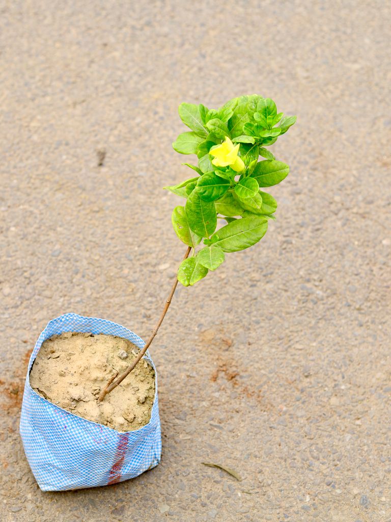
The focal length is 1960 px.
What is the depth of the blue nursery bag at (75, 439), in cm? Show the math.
Endpoints: (76, 314), (76, 490)
Actual size ≈ 21.0 cm
Size in the image = 490 − 314 = 176 px
Depth = focal length × actual size / size in the image = 1960 × 21.0 / 176 = 233.9 cm
